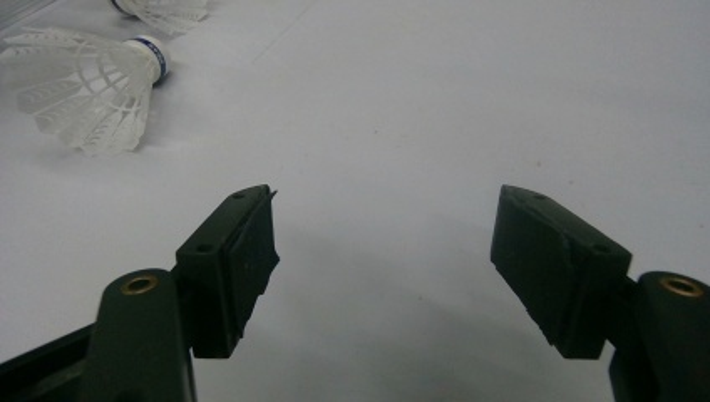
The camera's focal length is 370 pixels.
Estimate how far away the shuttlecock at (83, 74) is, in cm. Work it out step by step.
True size ≈ 5.9 cm
Edges: (76, 150), (87, 33)
Size in the image = √((87 − 76)² + (150 − 33)²) = 118 px
Distance from the camera = focal length × true size / size in the image = 370 × 5.9 / 118 = 18.5 cm
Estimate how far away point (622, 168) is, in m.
0.149
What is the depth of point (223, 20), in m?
0.271
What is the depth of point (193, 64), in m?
0.236
